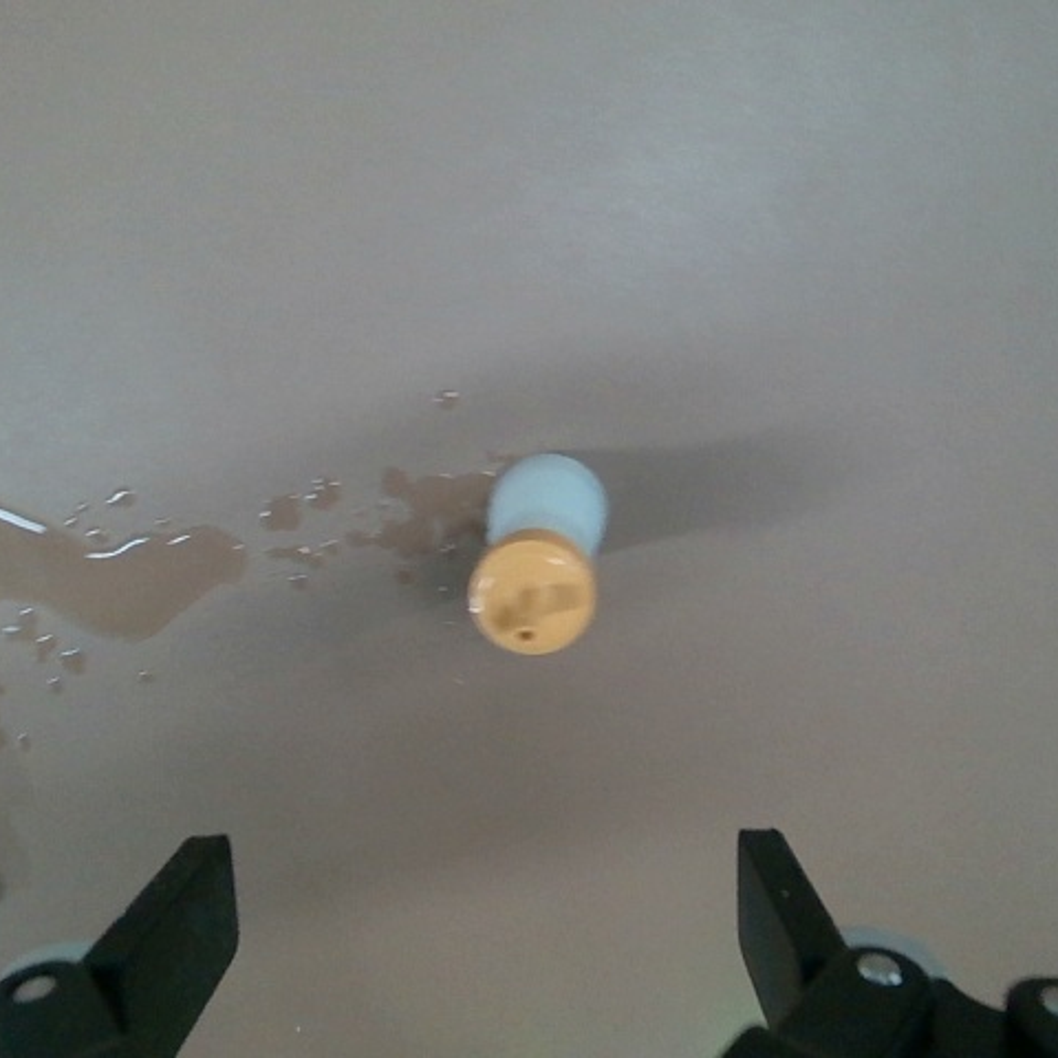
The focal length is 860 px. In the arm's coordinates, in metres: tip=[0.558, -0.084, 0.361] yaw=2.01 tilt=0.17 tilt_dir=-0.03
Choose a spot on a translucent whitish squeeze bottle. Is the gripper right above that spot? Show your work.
Translucent whitish squeeze bottle: pixel (532, 596)
Spot straight below the gripper: (553, 536)
Gap right in the image ≈ -0.009 m
Gap up in the image ≈ -0.023 m
Image right, in the arm's axes = (cos(yaw), sin(yaw)) = (cos(2.01), sin(2.01)) = (-0.425, 0.905)
Image up, in the arm's axes = (-sin(yaw), cos(yaw)) = (-0.905, -0.425)
Move = gap right * image right + gap up * image up = -0.009 * (-0.425, 0.905) + (-0.023) * (-0.905, -0.425) = (0.025, 0.002) m
New position = tip + move = (0.558, -0.084) + (0.025, 0.002) = (0.583, -0.082) m
Distance to move = sqrt(0.025^2 + 0.002^2) = 0.025 m
Lined up (within 0.02 m)? 0.025 >= 0.02, so no
